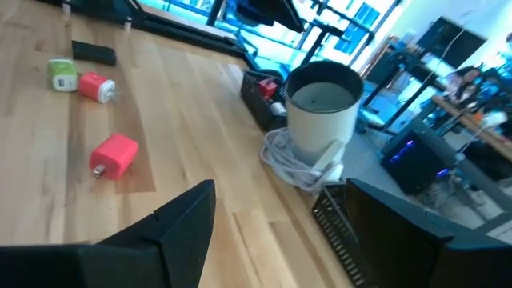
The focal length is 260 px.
Panning which way, left or right, would carry the metal prong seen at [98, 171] out of view before it ever reaches the centre?
1: right
2: left
Answer: 1
If this photo were printed on thin paper and viewed from the front, which side would the metal prong be on, left or right?
1: left
2: right
Answer: 1
